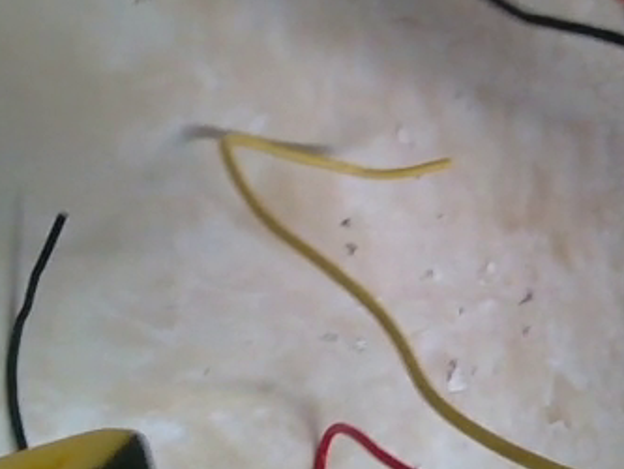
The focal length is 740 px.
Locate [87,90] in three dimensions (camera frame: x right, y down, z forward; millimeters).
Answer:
(-51, -33, 174)

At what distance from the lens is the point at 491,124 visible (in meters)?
0.333

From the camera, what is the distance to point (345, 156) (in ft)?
0.806

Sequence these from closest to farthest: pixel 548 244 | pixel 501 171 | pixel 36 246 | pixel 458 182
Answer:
pixel 36 246
pixel 458 182
pixel 501 171
pixel 548 244

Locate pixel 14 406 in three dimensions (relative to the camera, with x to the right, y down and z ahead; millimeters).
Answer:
(-58, 34, 155)

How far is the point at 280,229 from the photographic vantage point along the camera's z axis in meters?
0.218

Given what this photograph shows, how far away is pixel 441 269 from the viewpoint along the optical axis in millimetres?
287

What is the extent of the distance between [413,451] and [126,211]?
141mm

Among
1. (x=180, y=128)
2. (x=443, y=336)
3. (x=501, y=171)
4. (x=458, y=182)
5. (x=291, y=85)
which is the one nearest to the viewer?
(x=180, y=128)

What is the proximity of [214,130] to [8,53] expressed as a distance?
57 mm

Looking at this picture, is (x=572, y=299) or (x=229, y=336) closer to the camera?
(x=229, y=336)

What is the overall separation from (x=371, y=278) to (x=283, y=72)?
75mm

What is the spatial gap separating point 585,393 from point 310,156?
0.818 feet

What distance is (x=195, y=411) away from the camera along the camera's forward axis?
0.624 ft

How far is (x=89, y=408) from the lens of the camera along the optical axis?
16.8cm

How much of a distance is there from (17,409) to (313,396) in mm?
92

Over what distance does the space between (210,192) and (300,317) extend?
49mm

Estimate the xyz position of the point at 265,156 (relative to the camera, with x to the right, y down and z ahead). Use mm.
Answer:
(-13, -23, 216)

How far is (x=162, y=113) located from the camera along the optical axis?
18.9 centimetres

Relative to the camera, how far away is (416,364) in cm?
26.8

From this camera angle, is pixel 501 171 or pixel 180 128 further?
pixel 501 171

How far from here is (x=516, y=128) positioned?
1.159ft

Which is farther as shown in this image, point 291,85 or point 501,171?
point 501,171
